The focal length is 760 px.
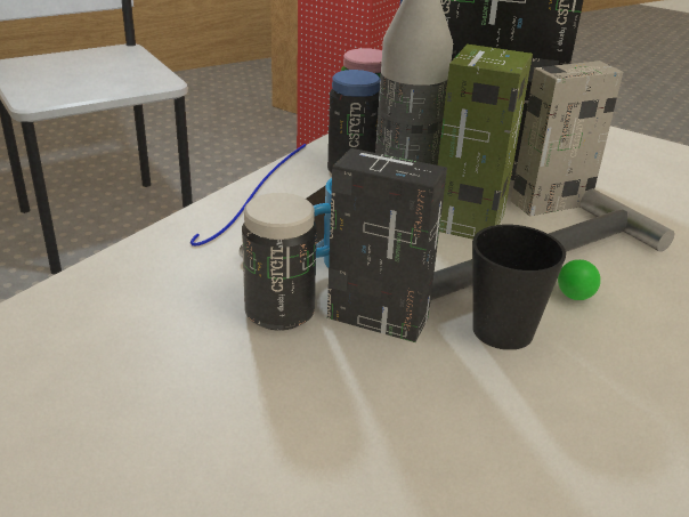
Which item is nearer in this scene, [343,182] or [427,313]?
[343,182]

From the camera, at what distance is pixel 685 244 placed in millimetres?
842

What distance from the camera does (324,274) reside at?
76.3cm

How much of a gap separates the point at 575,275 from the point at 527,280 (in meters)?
0.12

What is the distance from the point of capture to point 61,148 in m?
2.67

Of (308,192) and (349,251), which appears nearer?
(349,251)

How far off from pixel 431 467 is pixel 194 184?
2042 mm

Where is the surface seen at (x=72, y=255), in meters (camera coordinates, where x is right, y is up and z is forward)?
(-0.755, 0.010, 2.088)

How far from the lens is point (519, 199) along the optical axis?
35.22 inches

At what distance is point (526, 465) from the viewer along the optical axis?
55.9 centimetres

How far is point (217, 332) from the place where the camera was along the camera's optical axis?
676 millimetres

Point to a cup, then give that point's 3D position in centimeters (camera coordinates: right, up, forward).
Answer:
[509, 290], at (13.7, -2.7, 62.9)

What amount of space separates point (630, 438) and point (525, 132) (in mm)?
394

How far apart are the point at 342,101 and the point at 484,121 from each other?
0.19m

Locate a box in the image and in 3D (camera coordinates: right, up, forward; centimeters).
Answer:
(564, 135), at (24.3, 13.6, 83.9)

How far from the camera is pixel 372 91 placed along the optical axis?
2.902 feet

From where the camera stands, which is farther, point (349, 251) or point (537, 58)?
point (537, 58)

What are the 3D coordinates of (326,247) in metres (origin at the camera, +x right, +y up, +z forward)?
(-0.018, 0.012, 0.759)

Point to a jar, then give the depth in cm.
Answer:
(353, 113), 88.9 cm

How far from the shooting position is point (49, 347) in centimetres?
64.9
